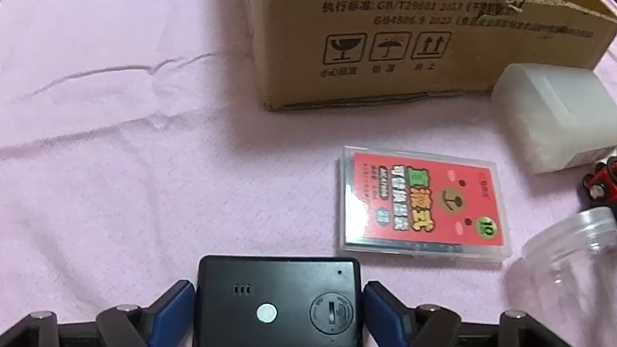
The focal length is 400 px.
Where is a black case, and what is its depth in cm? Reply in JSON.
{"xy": [312, 337], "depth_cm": 13.8}
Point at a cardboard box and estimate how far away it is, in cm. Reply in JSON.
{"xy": [491, 0], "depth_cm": 15.7}
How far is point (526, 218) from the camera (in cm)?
18.8
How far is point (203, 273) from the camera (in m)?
0.15
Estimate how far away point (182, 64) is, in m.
0.23
